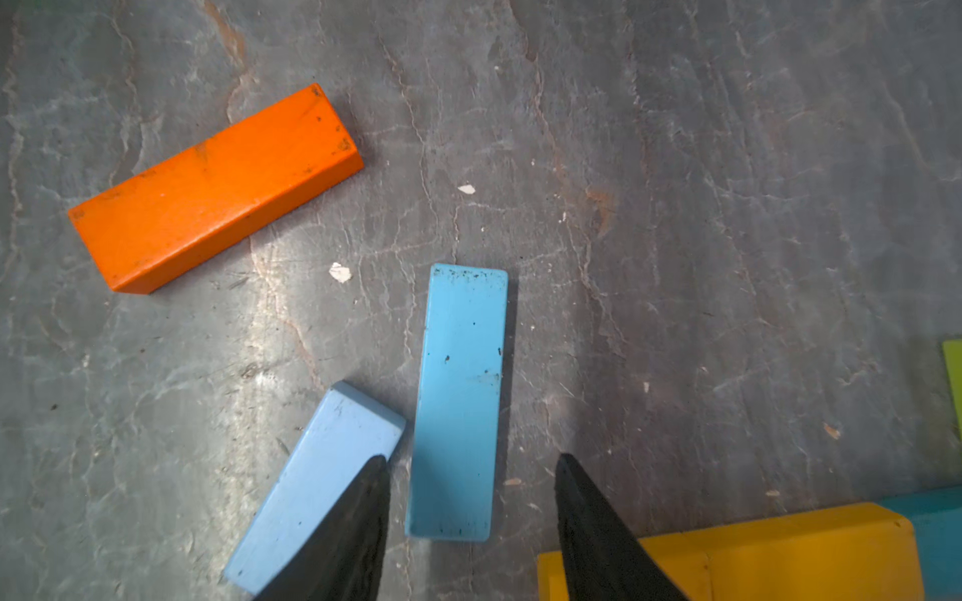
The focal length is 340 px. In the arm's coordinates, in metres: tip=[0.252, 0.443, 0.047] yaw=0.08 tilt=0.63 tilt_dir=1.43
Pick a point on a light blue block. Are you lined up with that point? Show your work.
Light blue block: pixel (317, 484)
Where the gripper would land if it went straight down: (465, 457)
Gap right in the picture ≈ -0.048 m
Gap up in the picture ≈ -0.006 m
Picture right, in the arm's axes = (cos(yaw), sin(yaw)) = (cos(0.08), sin(0.08)) = (0.997, 0.080)
Picture up, in the arm's axes = (-sin(yaw), cos(yaw)) = (-0.080, 0.997)
Move = gap right * picture right + gap up * picture up = -0.048 * (0.997, 0.080) + (-0.006) * (-0.080, 0.997) = (-0.047, -0.010) m
Target = tip + move = (0.252, 0.443) + (-0.047, -0.010) = (0.205, 0.433) m
Distance to move = sqrt((-0.047)^2 + (-0.010)^2) = 0.048 m
Lined up (within 0.02 m)? 0.048 >= 0.02, so no
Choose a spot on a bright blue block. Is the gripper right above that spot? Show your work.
Bright blue block: pixel (461, 396)
Where the gripper would land if it went straight down: (465, 457)
Gap right in the picture ≈ -0.001 m
Gap up in the picture ≈ 0.019 m
Picture right, in the arm's axes = (cos(yaw), sin(yaw)) = (cos(0.08), sin(0.08)) = (0.997, 0.080)
Picture up, in the arm's axes = (-sin(yaw), cos(yaw)) = (-0.080, 0.997)
Move = gap right * picture right + gap up * picture up = -0.001 * (0.997, 0.080) + 0.019 * (-0.080, 0.997) = (-0.003, 0.019) m
Target = tip + move = (0.252, 0.443) + (-0.003, 0.019) = (0.249, 0.462) m
Distance to move = sqrt((-0.003)^2 + 0.019^2) = 0.019 m
Lined up (within 0.02 m)? 0.019 < 0.02, so yes
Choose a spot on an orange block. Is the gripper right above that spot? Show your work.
Orange block: pixel (213, 188)
Where the gripper would land if it went straight down: (465, 457)
Gap right in the picture ≈ -0.087 m
Gap up in the picture ≈ 0.084 m
Picture right, in the arm's axes = (cos(yaw), sin(yaw)) = (cos(0.08), sin(0.08)) = (0.997, 0.080)
Picture up, in the arm's axes = (-sin(yaw), cos(yaw)) = (-0.080, 0.997)
Move = gap right * picture right + gap up * picture up = -0.087 * (0.997, 0.080) + 0.084 * (-0.080, 0.997) = (-0.093, 0.077) m
Target = tip + move = (0.252, 0.443) + (-0.093, 0.077) = (0.159, 0.520) m
Distance to move = sqrt((-0.093)^2 + 0.077^2) = 0.121 m
Lined up (within 0.02 m)? 0.121 >= 0.02, so no
